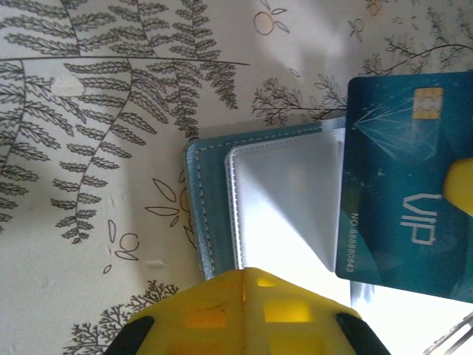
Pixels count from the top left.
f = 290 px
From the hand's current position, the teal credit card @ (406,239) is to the right.
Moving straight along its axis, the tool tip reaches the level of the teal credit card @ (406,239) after 2.0 cm.
